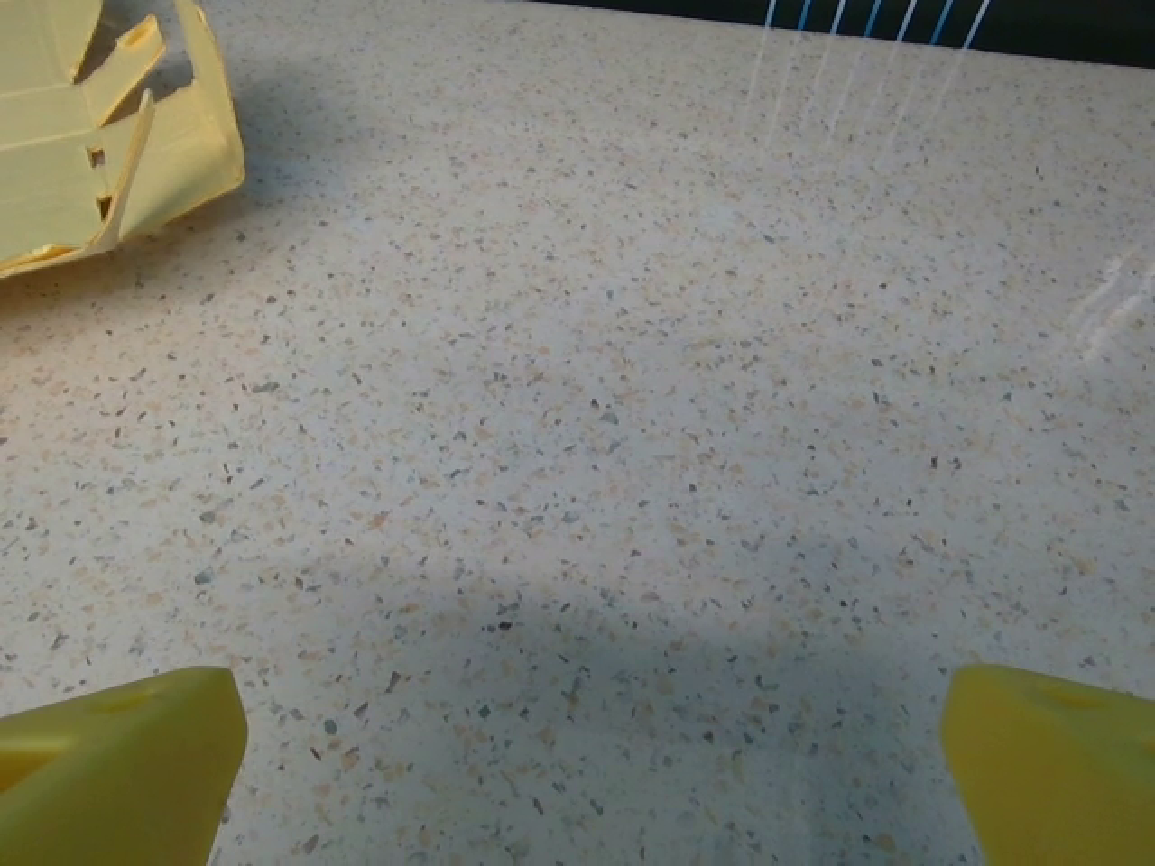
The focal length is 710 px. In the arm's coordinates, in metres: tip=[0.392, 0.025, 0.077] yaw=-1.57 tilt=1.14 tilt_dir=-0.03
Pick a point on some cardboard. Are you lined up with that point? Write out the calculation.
Cardboard: pixel (91, 181)
Where the gripper would land, going straight down: (568, 810)
Gap right in the image ≈ -0.180 m
Gap up in the image ≈ 0.208 m
Image right, in the arm's axes = (cos(yaw), sin(yaw)) = (cos(-1.57), sin(-1.57)) = (0.001, -1.000)
Image up, in the arm's axes = (-sin(yaw), cos(yaw)) = (1.000, 0.001)
Move = gap right × image right + gap up × image up = -0.180 × (0.001, -1.000) + 0.208 × (1.000, 0.001) = (0.208, 0.180) m
Target = tip + move = (0.392, 0.025) + (0.208, 0.180) = (0.600, 0.205) m
Length of the move = √(0.208² + 0.180²) = 0.275 m
Lined up (within 0.02 m)? 0.275 ≥ 0.02, so no
